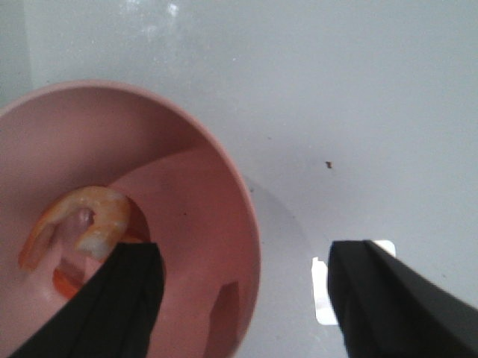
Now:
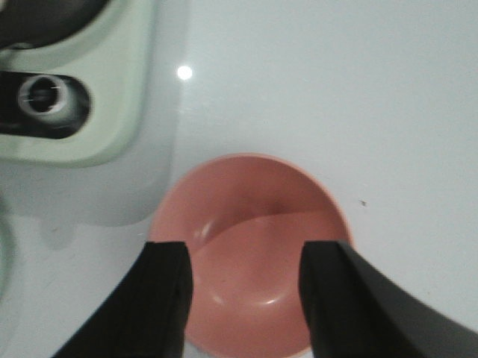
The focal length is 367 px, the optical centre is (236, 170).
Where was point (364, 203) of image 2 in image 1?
[329, 165]
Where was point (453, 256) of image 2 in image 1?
[471, 212]
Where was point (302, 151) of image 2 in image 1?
[222, 107]
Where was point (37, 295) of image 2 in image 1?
out of view
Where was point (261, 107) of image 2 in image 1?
[143, 50]
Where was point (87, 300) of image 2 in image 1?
out of view
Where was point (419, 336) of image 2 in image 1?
on the gripper
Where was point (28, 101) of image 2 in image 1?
out of view
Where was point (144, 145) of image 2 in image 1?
out of view
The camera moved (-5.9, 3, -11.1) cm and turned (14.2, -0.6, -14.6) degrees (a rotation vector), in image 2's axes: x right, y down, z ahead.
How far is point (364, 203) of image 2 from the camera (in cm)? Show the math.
Match in image 1: (329, 165)
Lens distortion: small
Corrected for the turn = (329, 165) rotated by (-14.2, 0.6, 14.6) degrees = (323, 282)
Disparity in y = 282 - 203 = 79 px
Pixels from centre = 282 - 170 = 112 px
Depth = (focal length × move down - pixels from centre × move ahead) / disparity = (367 × 3 - 112 × (-11.1)) / 79 = (1101 - (-1243.2)) / 79 = 2344.2 / 79 = 29.7 cm
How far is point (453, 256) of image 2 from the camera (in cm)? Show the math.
Match in image 1: (471, 212)
Lens distortion: small
Corrected for the turn = (471, 212) rotated by (-14.2, 0.6, 14.6) degrees = (465, 375)
Disparity in y = 375 - 256 = 119 px
Pixels from centre = 375 - 170 = 205 px
Depth = (focal length × move down - pixels from centre × move ahead) / disparity = (367 × 3 - 205 × (-11.1)) / 119 = (1101 - (-2275.5)) / 119 = 3376.5 / 119 = 28.4 cm
